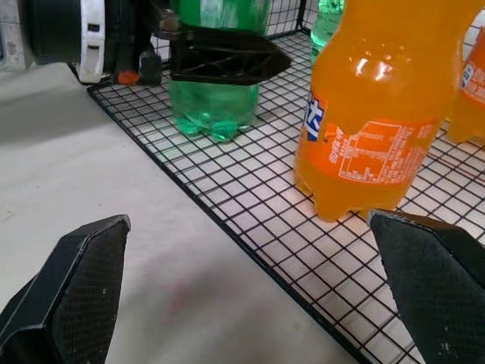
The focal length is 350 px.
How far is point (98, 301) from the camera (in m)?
0.08
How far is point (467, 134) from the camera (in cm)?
24.0
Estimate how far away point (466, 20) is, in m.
0.13
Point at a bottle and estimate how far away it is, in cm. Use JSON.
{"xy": [387, 74], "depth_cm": 14.0}
